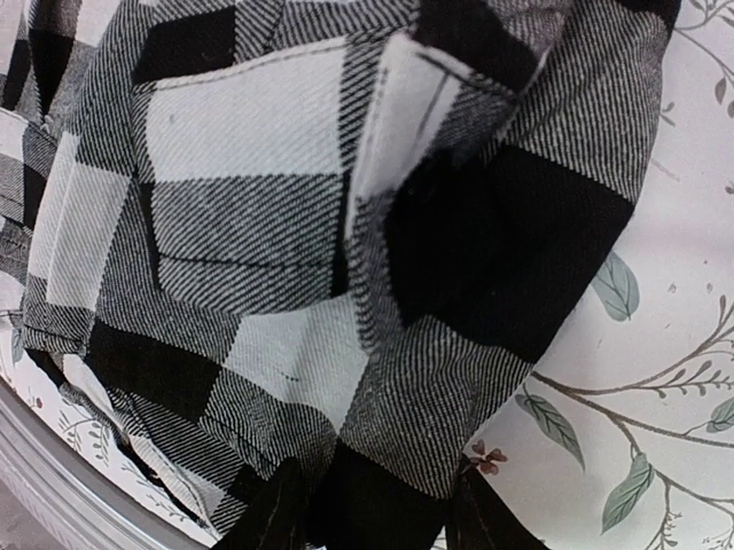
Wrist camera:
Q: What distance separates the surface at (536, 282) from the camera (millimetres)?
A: Around 72 millimetres.
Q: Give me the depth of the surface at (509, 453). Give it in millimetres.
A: Around 89 millimetres.
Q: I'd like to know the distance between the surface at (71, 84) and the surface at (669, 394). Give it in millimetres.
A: Around 182 millimetres.
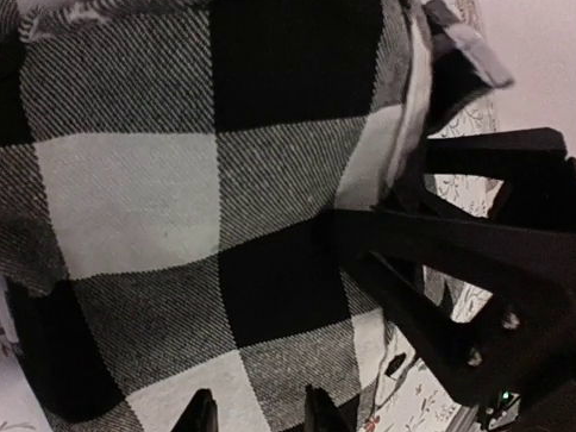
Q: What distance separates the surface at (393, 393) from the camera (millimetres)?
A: Around 264 millimetres.
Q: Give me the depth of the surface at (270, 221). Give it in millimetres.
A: Around 115 millimetres.
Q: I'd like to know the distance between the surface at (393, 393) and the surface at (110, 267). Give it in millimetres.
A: Around 237 millimetres.
